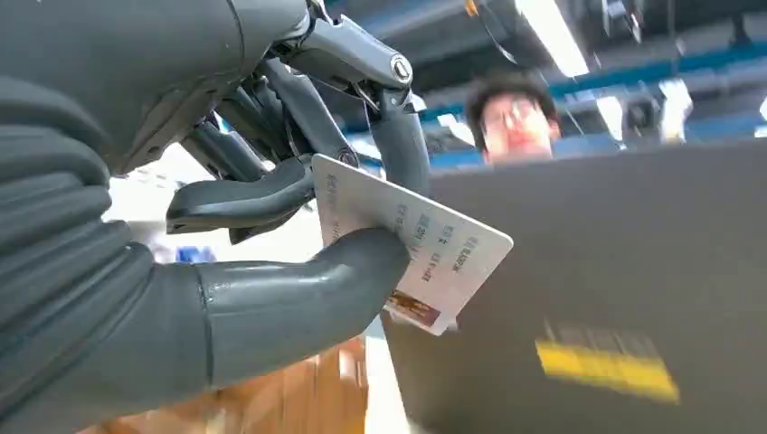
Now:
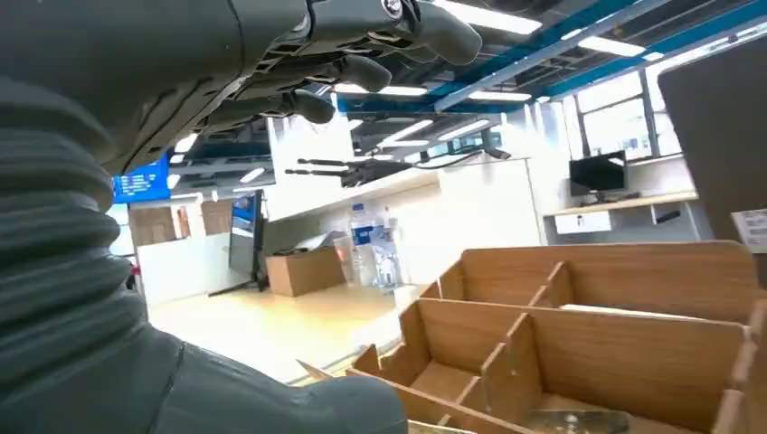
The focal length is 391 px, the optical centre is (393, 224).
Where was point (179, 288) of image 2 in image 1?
out of view
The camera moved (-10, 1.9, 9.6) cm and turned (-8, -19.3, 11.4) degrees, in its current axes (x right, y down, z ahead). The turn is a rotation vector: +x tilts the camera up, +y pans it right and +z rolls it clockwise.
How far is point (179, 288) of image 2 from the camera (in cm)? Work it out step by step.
In image 1: out of view, so can't triangulate
Depth ≈ 161.2 cm
